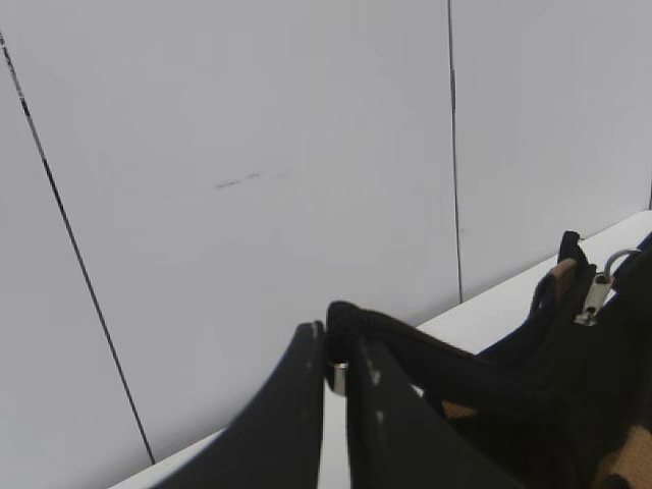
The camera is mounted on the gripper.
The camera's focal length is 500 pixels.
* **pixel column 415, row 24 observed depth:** 19.7 inches
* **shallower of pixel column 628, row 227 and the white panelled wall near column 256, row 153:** the white panelled wall near column 256, row 153
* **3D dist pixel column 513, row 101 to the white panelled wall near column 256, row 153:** 13.2 inches
